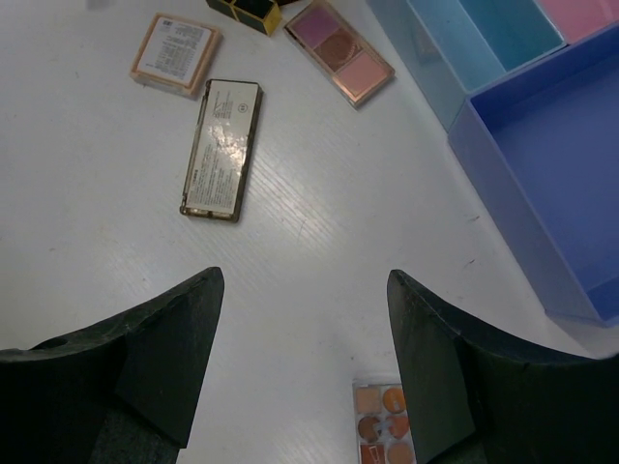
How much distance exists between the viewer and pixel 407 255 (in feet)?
1.030

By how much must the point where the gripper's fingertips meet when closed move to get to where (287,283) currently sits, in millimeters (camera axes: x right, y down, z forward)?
(-20, 27, 174)

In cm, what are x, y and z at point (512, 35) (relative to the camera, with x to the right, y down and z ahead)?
(15.2, -15.2, 29.4)

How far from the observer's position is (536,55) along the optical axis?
0.914 feet

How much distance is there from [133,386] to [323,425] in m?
0.259

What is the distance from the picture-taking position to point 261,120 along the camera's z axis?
34.9cm

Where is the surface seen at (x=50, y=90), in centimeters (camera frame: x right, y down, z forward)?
(-27.4, -14.2, 38.4)

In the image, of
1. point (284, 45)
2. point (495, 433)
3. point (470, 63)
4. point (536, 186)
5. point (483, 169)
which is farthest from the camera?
point (284, 45)

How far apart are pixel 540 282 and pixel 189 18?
397 mm

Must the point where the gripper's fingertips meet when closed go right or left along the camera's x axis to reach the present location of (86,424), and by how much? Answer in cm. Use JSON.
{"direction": "left", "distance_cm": 3.4}

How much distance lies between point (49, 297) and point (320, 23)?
0.359 meters

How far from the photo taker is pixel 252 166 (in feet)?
1.125

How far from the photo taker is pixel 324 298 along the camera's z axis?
0.318 metres

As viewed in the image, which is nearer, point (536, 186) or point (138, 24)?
point (536, 186)

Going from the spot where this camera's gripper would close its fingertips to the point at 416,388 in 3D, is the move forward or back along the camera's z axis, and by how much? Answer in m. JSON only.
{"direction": "back", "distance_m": 0.045}

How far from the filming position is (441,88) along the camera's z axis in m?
0.289

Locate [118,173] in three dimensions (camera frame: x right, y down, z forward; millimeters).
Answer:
(-191, -53, 360)

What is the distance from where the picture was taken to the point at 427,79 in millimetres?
309

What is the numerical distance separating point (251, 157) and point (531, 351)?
0.998 feet

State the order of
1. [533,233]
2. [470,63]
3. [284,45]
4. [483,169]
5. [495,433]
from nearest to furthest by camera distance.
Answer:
1. [495,433]
2. [533,233]
3. [483,169]
4. [470,63]
5. [284,45]

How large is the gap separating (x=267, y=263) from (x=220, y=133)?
0.407ft

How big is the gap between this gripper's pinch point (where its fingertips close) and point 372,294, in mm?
175

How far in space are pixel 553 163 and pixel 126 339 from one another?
1.097 feet

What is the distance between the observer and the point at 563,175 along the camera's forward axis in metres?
0.305

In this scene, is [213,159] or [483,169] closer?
[483,169]

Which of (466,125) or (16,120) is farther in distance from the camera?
(16,120)

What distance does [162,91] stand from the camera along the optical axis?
1.202 ft
